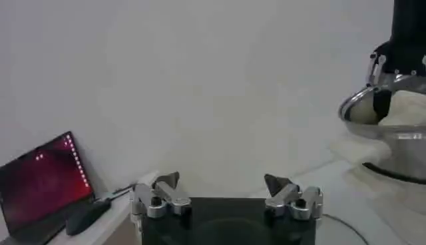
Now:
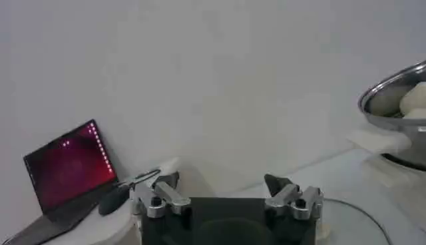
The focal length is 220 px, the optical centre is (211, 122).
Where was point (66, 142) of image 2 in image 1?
[40, 156]
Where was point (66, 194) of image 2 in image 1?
[37, 212]
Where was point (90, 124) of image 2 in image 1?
[67, 136]
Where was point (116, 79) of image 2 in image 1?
[94, 89]
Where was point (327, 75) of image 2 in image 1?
[309, 85]
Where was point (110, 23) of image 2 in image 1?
[89, 31]
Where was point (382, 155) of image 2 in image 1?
[363, 165]
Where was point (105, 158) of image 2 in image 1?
[81, 172]
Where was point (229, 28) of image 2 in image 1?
[211, 38]
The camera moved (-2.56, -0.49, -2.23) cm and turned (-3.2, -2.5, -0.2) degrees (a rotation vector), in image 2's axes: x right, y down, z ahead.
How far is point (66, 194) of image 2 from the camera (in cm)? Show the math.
Same point in image 1: (37, 212)
Lens distortion: small
Corrected for the turn = (37, 212) rotated by (3.2, 2.5, 0.2) degrees = (55, 195)
Disparity in x = 55 - 66 = -11 px
Pixels from centre = 55 - 211 = -156 px
Depth = (focal length * move right - pixels from centre * move ahead) / disparity = (220 * (-2.56) - (-156) * (-2.23)) / (-11) = (-563.2 - 347.88) / (-11) = -911.08 / (-11) = 82.8 cm
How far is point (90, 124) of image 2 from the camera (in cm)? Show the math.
Same point in image 1: (67, 136)
Lens distortion: small
Corrected for the turn = (67, 136) rotated by (3.2, 2.5, 0.2) degrees = (81, 123)
Disparity in x = 81 - 90 = -9 px, too small to triangulate
Depth ~ 80.5 cm
